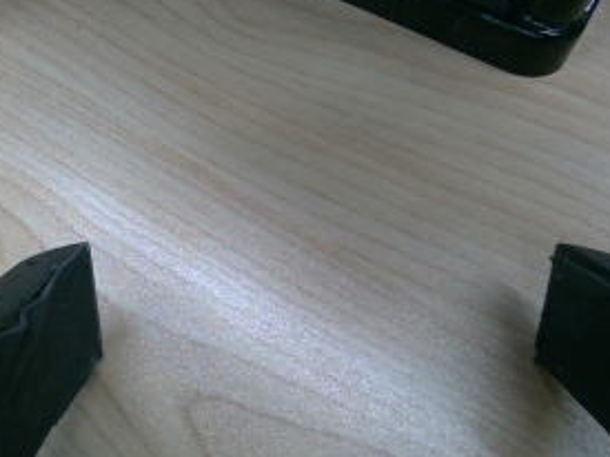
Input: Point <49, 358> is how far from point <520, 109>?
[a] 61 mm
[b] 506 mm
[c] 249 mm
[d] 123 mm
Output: d
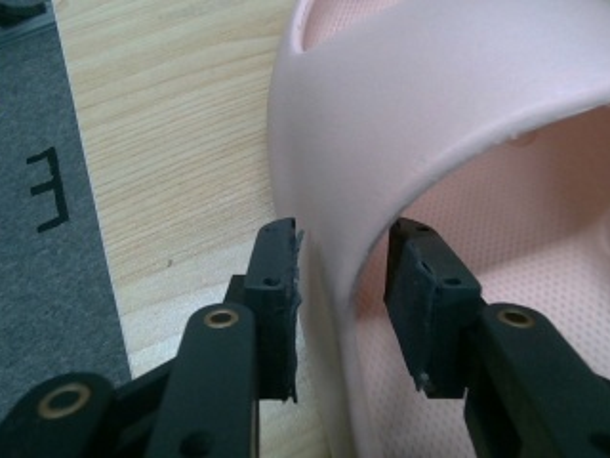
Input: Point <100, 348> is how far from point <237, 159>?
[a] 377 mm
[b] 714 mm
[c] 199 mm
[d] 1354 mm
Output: b
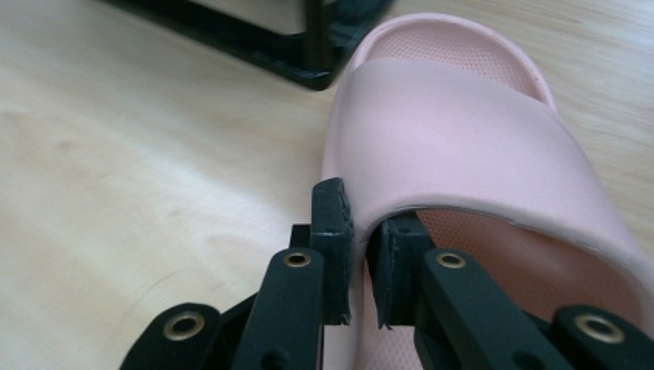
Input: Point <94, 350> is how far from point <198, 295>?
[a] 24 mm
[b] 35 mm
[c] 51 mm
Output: c
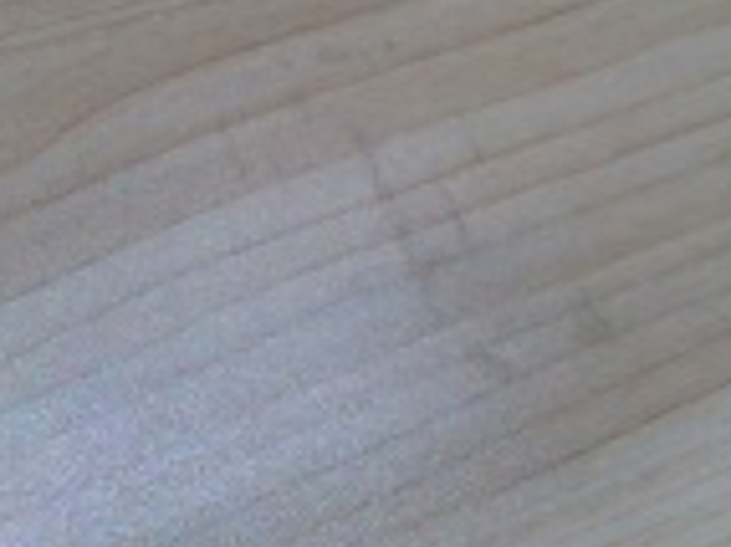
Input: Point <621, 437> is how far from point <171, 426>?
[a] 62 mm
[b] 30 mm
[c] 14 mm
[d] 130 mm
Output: a
